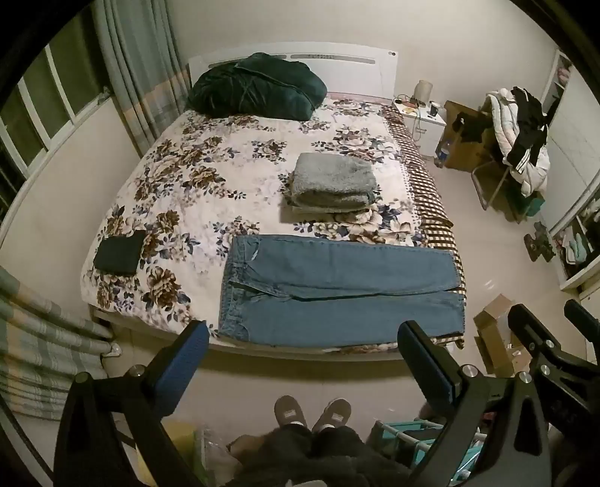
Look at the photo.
Question: Which is closest to the camera between the bed near (225,180) and the spot at (245,290)?
Answer: the spot at (245,290)

Question: Give the depth of the folded grey blanket near (334,184) relative to the camera.
Answer: 75.0cm

Question: Tell me how far into the scene the spot at (266,360) sits, measured from the camera.
Answer: 103.1cm

